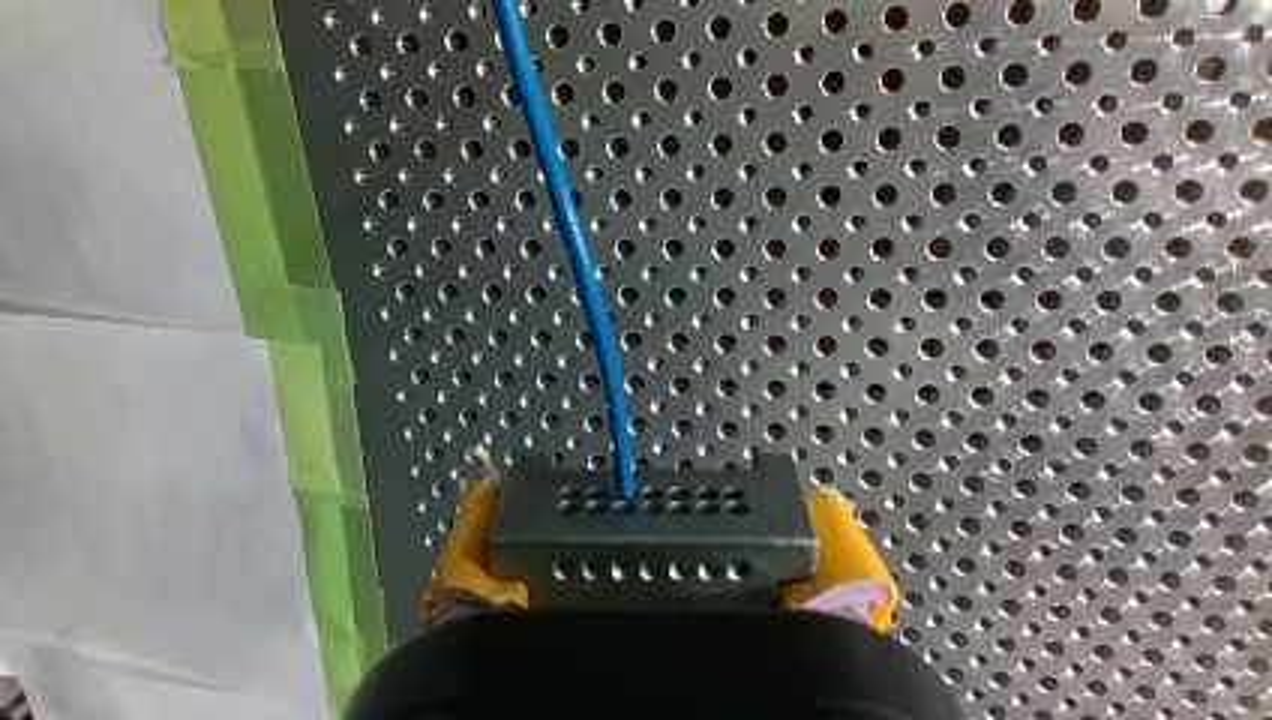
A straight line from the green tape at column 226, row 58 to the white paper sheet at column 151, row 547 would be 287 mm long.
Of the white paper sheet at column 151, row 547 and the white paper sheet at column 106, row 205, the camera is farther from the white paper sheet at column 151, row 547.
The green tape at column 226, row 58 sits 368 mm from the camera.
